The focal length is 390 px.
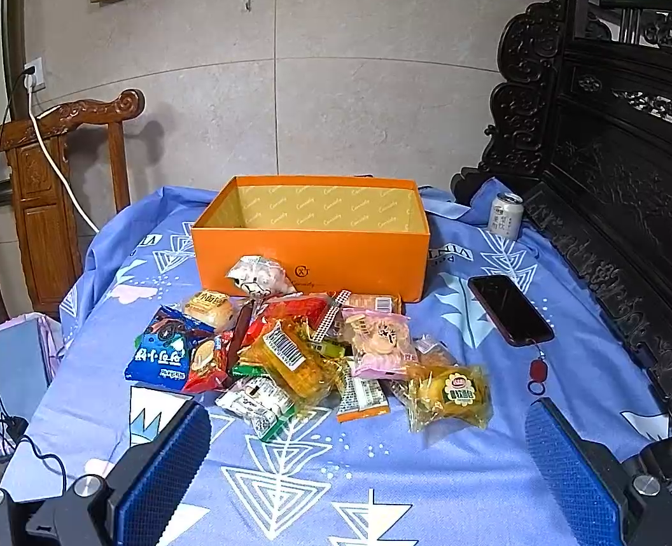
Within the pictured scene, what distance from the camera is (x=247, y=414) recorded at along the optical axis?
39.4cm

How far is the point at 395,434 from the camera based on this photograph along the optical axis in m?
0.39

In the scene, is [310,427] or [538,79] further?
[538,79]

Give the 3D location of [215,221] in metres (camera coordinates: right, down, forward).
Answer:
(-0.199, -0.085, 0.622)

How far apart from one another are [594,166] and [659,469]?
1.734 feet

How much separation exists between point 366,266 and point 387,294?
0.189 ft

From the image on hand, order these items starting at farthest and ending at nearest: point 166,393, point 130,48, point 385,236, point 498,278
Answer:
point 130,48 → point 498,278 → point 385,236 → point 166,393

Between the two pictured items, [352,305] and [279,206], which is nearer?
[352,305]

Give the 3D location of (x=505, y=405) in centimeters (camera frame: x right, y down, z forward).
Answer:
(19.8, 15.5, 41.2)

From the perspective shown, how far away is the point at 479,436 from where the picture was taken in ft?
1.22

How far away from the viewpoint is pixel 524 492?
1.006 ft

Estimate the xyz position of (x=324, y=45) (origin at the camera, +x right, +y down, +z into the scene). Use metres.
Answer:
(-0.032, -0.469, 0.711)

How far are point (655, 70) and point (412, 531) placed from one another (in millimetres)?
659

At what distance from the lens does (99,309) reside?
567 millimetres

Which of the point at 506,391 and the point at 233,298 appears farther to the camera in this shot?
the point at 233,298

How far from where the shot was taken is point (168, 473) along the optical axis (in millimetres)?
83

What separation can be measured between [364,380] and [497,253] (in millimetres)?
424

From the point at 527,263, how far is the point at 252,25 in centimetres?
72.8

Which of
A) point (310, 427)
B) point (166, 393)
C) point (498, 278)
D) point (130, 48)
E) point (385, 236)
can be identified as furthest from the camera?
point (130, 48)

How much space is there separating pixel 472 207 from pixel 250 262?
1.621 ft

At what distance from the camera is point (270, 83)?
2.492 ft

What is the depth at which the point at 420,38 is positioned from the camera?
691 millimetres

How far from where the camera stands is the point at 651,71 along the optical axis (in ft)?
1.22
